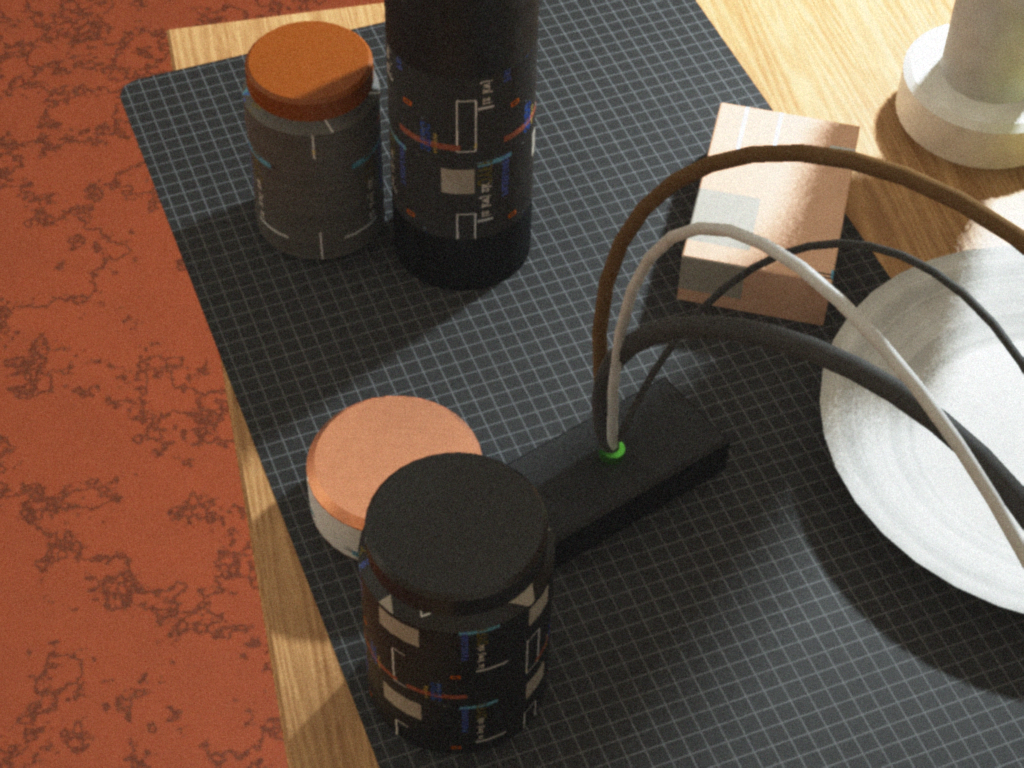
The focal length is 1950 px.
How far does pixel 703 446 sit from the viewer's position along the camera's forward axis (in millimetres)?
960

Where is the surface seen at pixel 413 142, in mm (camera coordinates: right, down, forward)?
(-50, -122, 989)

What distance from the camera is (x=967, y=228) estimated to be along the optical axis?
109.9cm

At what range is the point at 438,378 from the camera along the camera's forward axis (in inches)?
40.16

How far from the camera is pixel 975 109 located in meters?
1.111

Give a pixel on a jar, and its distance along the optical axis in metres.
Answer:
[456, 601], 0.784 metres

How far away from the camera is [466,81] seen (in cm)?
94.7

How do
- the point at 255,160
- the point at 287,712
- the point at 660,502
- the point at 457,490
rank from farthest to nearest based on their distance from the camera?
1. the point at 255,160
2. the point at 660,502
3. the point at 287,712
4. the point at 457,490

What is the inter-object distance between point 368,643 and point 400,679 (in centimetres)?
2.3

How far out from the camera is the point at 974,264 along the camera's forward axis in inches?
41.39

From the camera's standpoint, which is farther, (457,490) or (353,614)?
(353,614)

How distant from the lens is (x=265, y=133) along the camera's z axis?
1.006 meters

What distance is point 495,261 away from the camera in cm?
105.0

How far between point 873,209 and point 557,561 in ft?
1.019

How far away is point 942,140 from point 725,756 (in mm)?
420

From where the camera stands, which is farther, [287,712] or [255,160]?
[255,160]

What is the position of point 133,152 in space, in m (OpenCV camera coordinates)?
(-0.443, -0.271, 2.286)

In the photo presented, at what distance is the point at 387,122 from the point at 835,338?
30.5 cm
